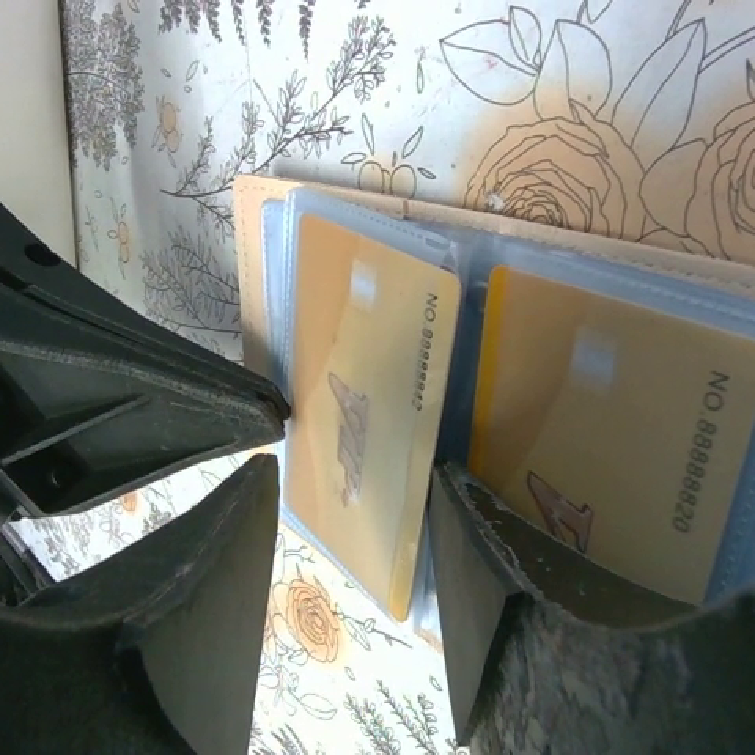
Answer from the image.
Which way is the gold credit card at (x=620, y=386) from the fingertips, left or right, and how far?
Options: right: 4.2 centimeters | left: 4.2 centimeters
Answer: right: 4.2 centimeters
